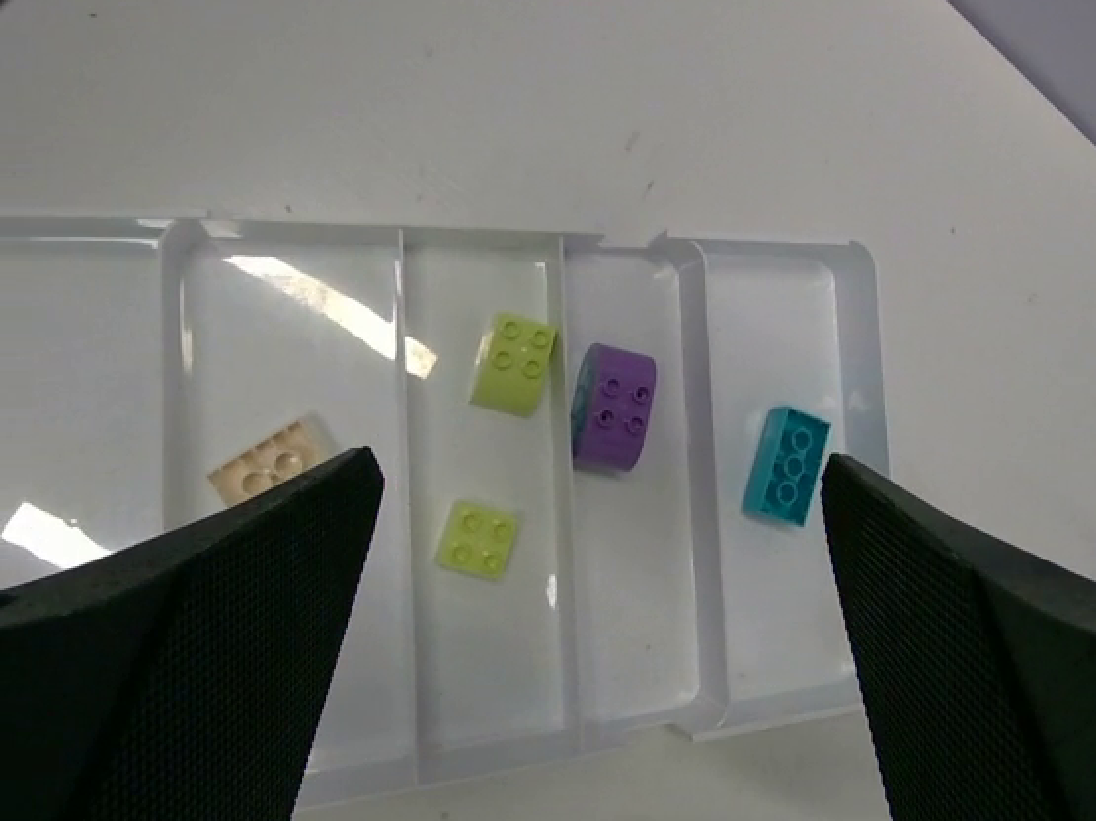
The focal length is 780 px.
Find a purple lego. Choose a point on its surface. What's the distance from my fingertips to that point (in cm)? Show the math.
Where the fingertips would meet: pixel (598, 466), depth ≈ 14.9 cm
Purple lego: pixel (617, 383), depth ≈ 39.5 cm
Forward = object depth - fingertip depth = 39.5 - 14.9 = 24.6 cm
Right of the fingertips ≈ 0.0 cm
Down from the fingertips ≈ -1.3 cm
Total distance = √(forward² + right² + down²) = √(24.6² + 0.0² + (-1.3)²) = 24.6 cm
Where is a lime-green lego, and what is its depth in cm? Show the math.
Pixel: (516, 350)
Opposite edges: (502, 412), (523, 317)
Apparent size = √((523 - 502)² + (412 - 317)²) = 97 px
True size ≈ 5.1 cm
Distance = focal length · true size / apparent size = 780 · 5.1 / 97 = 41.0 cm
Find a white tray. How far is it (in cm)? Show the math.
Pixel: (164, 344)
Opposite edges: (443, 231), (443, 780)
Apparent size = 780 - 231 = 549 px
True size ≈ 27.7 cm
Distance = focal length · true size / apparent size = 780 · 27.7 / 549 = 39.4 cm
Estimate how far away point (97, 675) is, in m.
0.070
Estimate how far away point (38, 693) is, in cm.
6.2
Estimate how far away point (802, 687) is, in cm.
46.1
